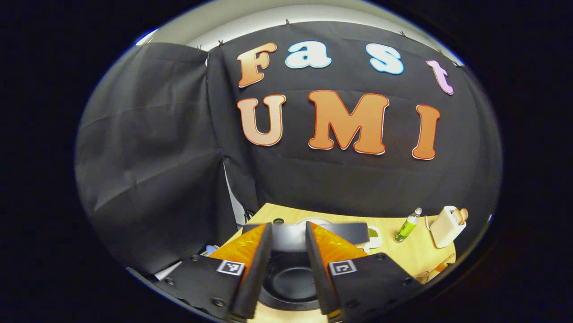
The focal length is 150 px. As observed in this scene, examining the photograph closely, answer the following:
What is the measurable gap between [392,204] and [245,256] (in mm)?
787

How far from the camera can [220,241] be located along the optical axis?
1047 mm

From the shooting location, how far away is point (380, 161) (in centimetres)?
56.3

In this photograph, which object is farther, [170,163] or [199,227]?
[199,227]

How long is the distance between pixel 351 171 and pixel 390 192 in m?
0.25

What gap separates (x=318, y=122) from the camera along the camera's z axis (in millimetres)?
624

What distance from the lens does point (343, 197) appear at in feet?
2.32

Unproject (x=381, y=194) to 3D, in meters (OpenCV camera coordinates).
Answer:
(0.480, 0.179, 0.599)

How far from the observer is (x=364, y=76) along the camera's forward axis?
46.6cm

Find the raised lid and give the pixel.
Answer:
(340,232)

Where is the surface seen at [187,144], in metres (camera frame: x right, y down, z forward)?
(-0.603, -0.129, 0.716)

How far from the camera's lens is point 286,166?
0.81 meters

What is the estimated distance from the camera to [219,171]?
1019mm

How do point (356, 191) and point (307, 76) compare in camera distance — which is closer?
point (307, 76)

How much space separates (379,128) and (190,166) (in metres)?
1.04

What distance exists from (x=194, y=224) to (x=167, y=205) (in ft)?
1.03

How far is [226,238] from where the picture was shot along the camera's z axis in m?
1.13
